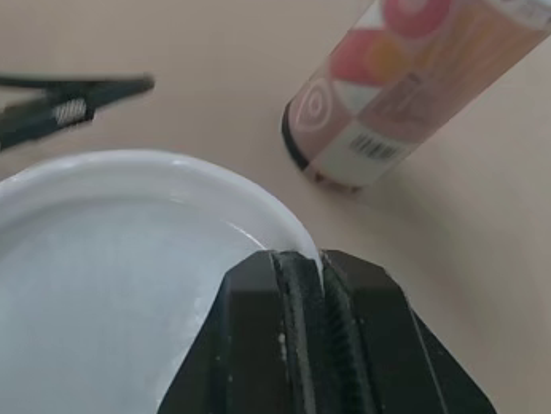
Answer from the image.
Operator: What depth would a depth sensor at the camera report for the white lid at (x=56, y=336)? In mm, please. Just the number.
Robot: 95
Operator: between the point at (x=269, y=131) and the point at (x=31, y=322) which is further from camera
Robot: point at (x=269, y=131)
Operator: How far from the camera would you say the point at (x=153, y=207) is? In mm, please. Just the number.
Robot: 103
Operator: What's the 3D distance the point at (x=269, y=131) to the white lid at (x=56, y=336)? In mm, please. Just the number.
Robot: 261
Operator: What depth does the camera see the point at (x=88, y=328) at? In mm, please. Just the number.
Robot: 97
Operator: Say the depth of the point at (x=39, y=269). In mm, please. Just the number.
Robot: 97
Operator: how far away is the point at (x=31, y=322) from the point at (x=153, y=207)
In mm, please. Just the number.
Robot: 26
Operator: Quick check: how far is the point at (x=88, y=328) from the point at (x=39, y=269)? In mm, please. Just the number.
Robot: 12
